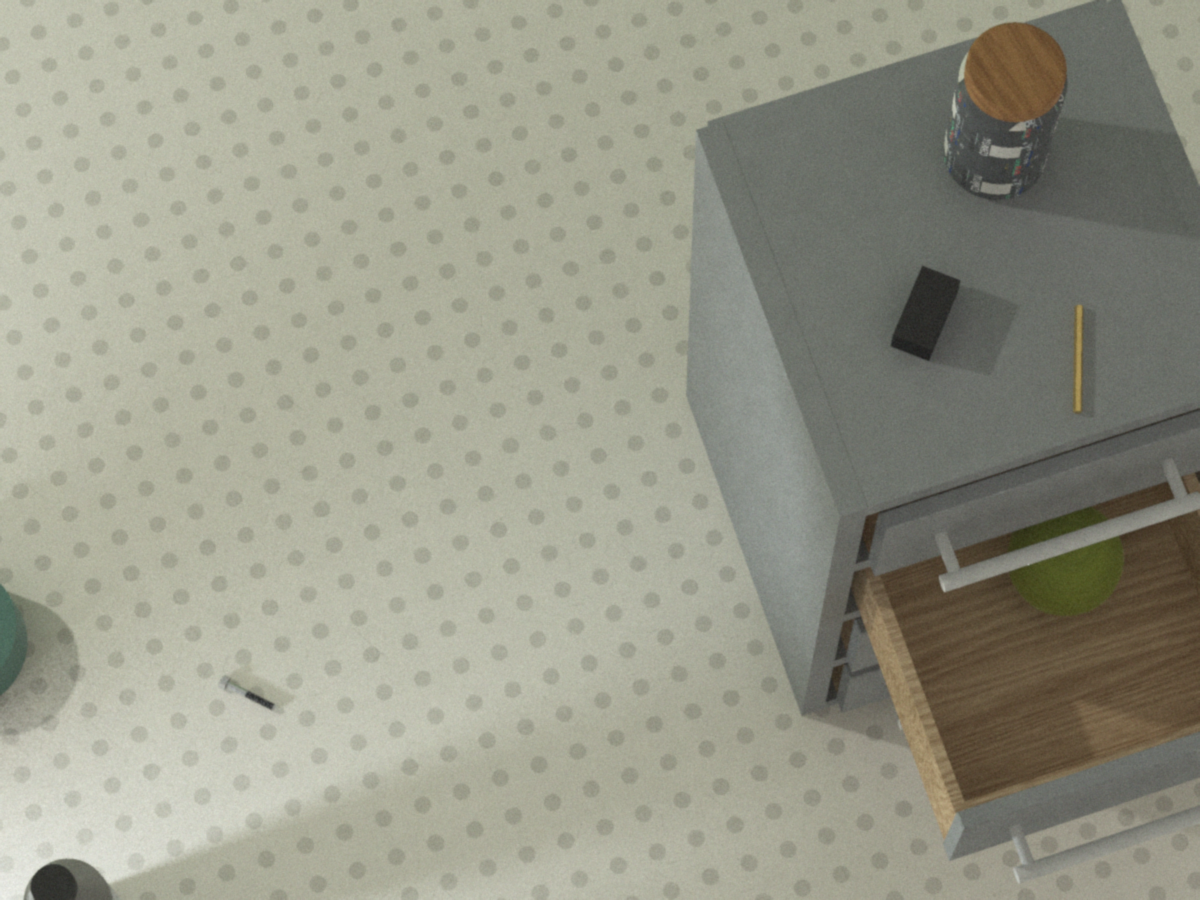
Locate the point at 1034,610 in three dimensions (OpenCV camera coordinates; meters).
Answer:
(0.289, 0.107, 2.224)

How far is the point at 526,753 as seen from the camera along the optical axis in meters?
2.468

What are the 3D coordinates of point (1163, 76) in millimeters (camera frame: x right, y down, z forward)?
(444, -294, 2631)

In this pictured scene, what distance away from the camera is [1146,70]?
2.081 metres

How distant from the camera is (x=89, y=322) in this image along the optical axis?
8.459 ft

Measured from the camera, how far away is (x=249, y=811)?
245.7 centimetres

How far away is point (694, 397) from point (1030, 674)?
410 millimetres

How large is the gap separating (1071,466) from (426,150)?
77.1 centimetres

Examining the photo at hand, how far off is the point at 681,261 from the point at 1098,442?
62.6 cm

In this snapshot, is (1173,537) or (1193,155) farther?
(1193,155)

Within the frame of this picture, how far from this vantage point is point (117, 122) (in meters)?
2.630

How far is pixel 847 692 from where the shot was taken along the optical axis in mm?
2395

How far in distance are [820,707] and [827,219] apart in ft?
1.744

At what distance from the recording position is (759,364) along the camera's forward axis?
2121mm

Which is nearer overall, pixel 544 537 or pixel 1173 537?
pixel 1173 537

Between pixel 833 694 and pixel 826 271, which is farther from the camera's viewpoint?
pixel 833 694

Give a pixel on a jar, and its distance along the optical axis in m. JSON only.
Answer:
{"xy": [1005, 111], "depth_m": 1.933}

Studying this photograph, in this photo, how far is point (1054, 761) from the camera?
219.2cm
